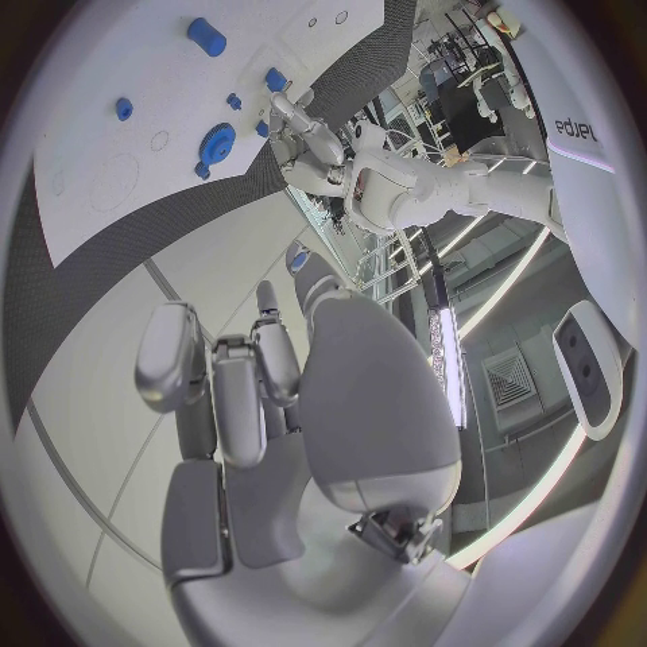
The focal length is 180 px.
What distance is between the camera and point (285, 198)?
4.268ft

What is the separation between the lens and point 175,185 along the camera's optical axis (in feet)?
0.660

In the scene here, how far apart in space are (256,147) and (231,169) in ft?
0.216

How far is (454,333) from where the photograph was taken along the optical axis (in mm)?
551

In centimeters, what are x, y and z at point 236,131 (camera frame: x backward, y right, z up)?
(-21.7, -13.3, 25.3)

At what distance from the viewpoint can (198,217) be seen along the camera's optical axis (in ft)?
1.155

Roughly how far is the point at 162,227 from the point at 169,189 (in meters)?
0.086

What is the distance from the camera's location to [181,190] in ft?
0.734

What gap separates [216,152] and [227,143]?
0.021 metres

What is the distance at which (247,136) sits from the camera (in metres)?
0.249

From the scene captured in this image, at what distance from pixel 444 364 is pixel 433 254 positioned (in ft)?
1.244

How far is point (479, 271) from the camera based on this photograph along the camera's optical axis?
270.5cm

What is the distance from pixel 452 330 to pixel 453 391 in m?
0.178

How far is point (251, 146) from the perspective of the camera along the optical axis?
28.5cm

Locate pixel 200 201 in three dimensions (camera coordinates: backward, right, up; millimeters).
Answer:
(-305, -248, 207)

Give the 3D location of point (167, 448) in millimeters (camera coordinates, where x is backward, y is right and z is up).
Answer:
(-789, -915, -611)

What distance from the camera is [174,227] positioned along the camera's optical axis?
288 millimetres

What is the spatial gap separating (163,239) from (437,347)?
84.5 centimetres
